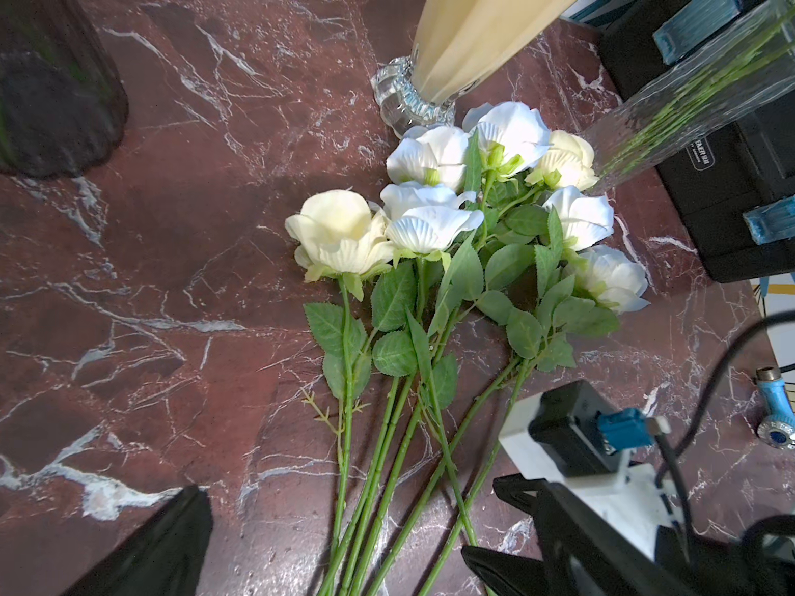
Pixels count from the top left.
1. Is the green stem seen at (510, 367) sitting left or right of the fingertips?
Right.
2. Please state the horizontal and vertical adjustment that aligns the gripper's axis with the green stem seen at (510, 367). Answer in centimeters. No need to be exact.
14cm to the right and 12cm down.
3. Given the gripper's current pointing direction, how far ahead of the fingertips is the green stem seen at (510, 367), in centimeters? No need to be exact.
Around 21cm.
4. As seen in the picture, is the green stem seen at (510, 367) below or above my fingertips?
Above.
